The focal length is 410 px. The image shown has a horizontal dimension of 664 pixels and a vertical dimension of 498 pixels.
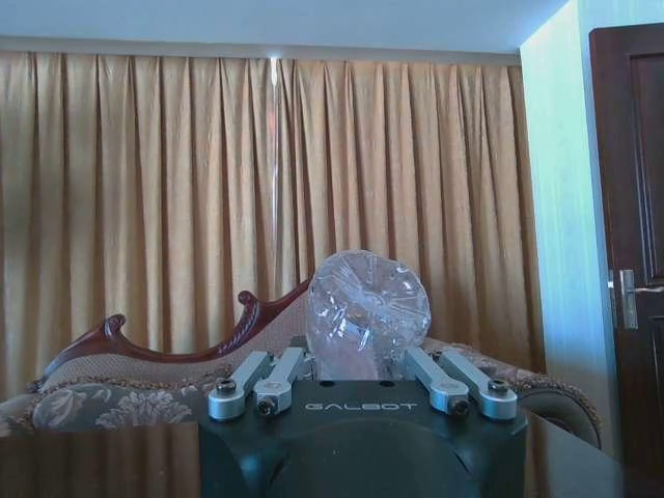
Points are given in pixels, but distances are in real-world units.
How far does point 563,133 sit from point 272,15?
1.51 meters

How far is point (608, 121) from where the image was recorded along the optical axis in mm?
1686

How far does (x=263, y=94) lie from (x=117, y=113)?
2.748ft

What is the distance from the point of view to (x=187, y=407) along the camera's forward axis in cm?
148.4

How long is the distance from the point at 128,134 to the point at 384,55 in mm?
1594

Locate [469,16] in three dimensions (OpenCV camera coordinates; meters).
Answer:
(0.701, -1.167, 1.992)

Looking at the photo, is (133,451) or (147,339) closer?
(133,451)

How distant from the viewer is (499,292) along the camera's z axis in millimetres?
2570

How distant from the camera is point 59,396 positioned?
142.7 cm

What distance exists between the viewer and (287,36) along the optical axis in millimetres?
2143

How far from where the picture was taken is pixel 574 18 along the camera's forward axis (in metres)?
1.84

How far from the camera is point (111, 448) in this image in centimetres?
53.8

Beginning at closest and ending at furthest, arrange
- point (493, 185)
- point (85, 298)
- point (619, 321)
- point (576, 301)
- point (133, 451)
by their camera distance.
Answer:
point (133, 451) → point (619, 321) → point (576, 301) → point (85, 298) → point (493, 185)

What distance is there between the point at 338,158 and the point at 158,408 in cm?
168.8

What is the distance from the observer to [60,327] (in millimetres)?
2215

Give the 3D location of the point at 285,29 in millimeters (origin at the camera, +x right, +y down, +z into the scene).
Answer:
(-216, -1141, 2071)

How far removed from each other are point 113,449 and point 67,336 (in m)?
2.04

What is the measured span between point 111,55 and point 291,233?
1.46 m

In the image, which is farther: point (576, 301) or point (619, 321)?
point (576, 301)

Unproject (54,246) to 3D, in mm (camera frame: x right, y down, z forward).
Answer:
(-1513, -28, 2223)

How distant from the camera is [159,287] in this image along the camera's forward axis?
7.462ft

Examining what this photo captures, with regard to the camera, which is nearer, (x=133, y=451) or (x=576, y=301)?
(x=133, y=451)

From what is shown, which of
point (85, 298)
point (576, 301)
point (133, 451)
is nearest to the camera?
point (133, 451)
